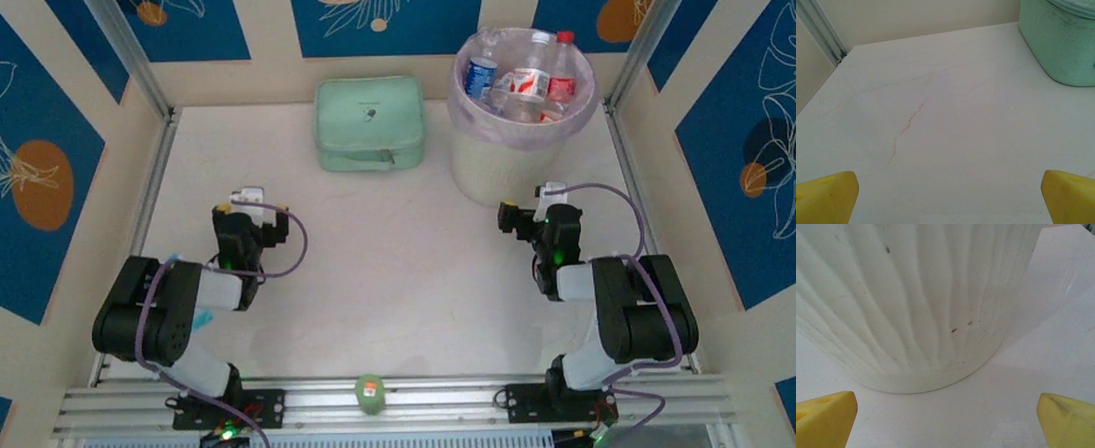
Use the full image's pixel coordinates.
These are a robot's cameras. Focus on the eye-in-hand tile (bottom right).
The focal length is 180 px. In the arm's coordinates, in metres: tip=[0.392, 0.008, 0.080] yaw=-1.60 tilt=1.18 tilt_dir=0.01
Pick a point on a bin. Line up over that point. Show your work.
Bin: at (917, 303)
Spot straight below the gripper: (954, 432)
Error right in the image ≈ -0.011 m
Error up in the image ≈ 0.033 m
Image right, in the arm's axes = (cos(yaw), sin(yaw)) = (cos(-1.60), sin(-1.60)) = (-0.029, -1.000)
Image up, in the arm's axes = (-sin(yaw), cos(yaw)) = (1.000, -0.029)
Move = error right * image right + error up * image up = -0.011 * (-0.029, -1.000) + 0.033 * (1.000, -0.029) = (0.033, 0.010) m
New position = tip + move = (0.392, 0.008) + (0.033, 0.010) = (0.425, 0.018) m
Length of the move = sqrt(0.033^2 + 0.010^2) = 0.034 m
Lined up before the move (within 0.02 m)? 0.034 >= 0.02, so no
